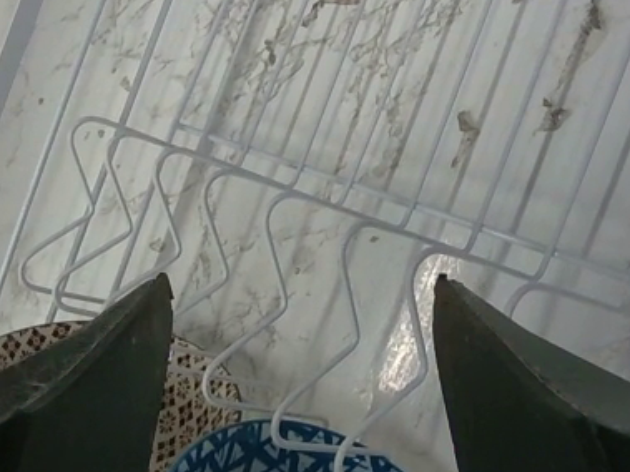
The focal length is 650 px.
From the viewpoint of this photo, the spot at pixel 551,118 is 11in away.
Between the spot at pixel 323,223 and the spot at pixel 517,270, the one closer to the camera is the spot at pixel 517,270.
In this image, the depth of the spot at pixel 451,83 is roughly 12in.
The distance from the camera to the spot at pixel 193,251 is 14in.
